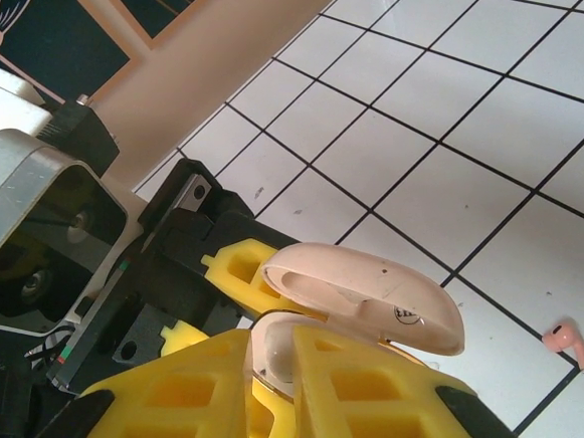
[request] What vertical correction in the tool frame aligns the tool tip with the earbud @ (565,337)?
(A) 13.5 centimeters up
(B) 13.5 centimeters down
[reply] B
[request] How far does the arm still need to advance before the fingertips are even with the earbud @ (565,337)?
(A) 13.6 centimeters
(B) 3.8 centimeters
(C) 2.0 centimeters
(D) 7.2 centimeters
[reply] A
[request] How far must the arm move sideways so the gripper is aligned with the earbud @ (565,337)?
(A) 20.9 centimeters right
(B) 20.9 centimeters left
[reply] A
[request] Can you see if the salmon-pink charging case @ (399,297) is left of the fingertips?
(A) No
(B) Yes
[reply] A
